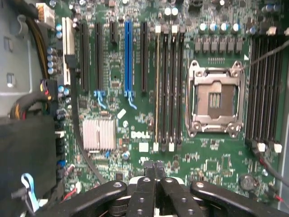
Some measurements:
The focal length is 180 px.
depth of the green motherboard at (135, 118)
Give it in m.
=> Depth: 0.252 m.
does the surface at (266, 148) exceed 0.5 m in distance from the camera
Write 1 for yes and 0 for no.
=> 0
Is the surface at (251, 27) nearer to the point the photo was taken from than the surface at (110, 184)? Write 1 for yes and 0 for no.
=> 0
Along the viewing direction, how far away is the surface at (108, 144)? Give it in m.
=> It's about 0.249 m away.
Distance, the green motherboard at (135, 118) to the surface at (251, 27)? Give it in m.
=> Around 0.193 m, point to point.
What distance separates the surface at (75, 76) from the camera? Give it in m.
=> I'd estimate 0.238 m.
